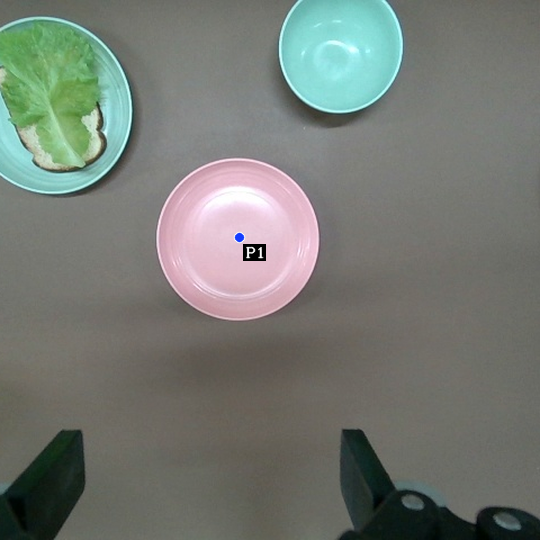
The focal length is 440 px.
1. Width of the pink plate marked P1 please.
19.7 centimeters
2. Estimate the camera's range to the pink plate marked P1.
55.1 centimeters
